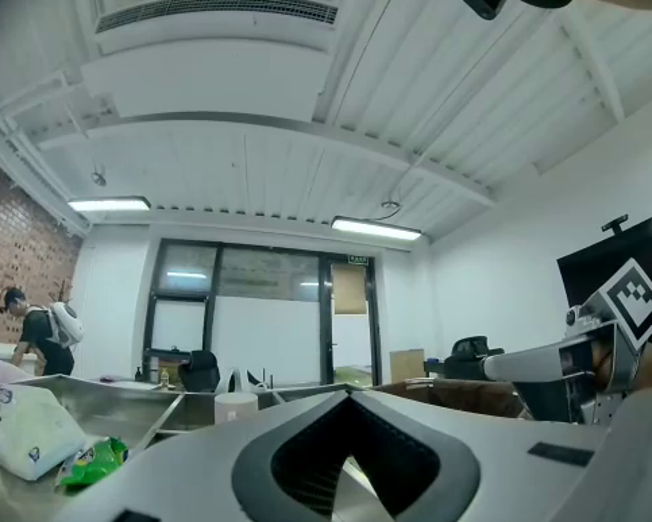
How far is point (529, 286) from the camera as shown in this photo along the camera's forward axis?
168.6 centimetres

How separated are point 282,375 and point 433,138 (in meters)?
3.415

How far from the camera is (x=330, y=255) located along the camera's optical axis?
11.300 feet

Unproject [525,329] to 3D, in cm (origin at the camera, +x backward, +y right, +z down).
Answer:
(-163.9, 234.2, 75.0)

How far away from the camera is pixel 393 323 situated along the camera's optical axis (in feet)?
10.044

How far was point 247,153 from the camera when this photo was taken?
1.946 metres

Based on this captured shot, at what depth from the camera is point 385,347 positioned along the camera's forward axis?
9.662 ft

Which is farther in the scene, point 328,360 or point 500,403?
point 328,360

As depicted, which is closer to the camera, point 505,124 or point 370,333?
point 505,124

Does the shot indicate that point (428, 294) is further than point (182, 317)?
Yes

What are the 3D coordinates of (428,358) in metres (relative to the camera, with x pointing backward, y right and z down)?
(-2.923, 1.727, 1.635)

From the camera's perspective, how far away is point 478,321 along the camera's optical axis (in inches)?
91.91

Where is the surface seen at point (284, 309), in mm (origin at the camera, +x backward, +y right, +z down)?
(-2957, -630, 711)

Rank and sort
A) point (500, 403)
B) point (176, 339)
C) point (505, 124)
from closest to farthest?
point (500, 403) < point (505, 124) < point (176, 339)

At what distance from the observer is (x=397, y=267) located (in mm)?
3501

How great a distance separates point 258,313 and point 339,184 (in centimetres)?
206.7

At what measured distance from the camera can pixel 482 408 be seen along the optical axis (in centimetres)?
38.1

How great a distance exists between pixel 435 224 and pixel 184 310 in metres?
4.074

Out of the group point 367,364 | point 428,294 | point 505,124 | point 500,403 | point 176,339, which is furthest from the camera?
point 428,294

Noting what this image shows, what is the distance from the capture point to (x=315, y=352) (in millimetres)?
2829

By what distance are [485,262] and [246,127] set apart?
318.4 cm

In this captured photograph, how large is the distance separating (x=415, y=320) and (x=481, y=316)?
1133mm

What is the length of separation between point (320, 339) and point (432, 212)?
257.1cm
